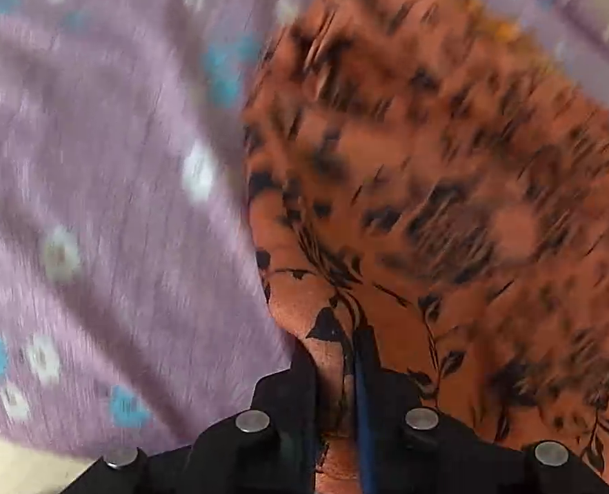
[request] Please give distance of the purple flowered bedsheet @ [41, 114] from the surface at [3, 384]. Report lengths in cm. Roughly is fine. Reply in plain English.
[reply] About 15 cm, straight-line.
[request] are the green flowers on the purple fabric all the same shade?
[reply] they're white and blue, not green
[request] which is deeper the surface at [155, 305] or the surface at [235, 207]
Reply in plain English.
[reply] The surface at [235, 207] sits farther back.
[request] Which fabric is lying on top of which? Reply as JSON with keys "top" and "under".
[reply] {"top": "orange cloth with dark print", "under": "purple flowered fabric"}
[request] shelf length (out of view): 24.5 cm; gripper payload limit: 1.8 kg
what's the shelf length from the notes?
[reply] The shelf is 24.5 cm long.
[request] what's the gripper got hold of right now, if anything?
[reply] a patterned orange cloth
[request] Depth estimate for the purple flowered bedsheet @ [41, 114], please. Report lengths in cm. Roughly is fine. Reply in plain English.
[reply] It's 21 cm away.
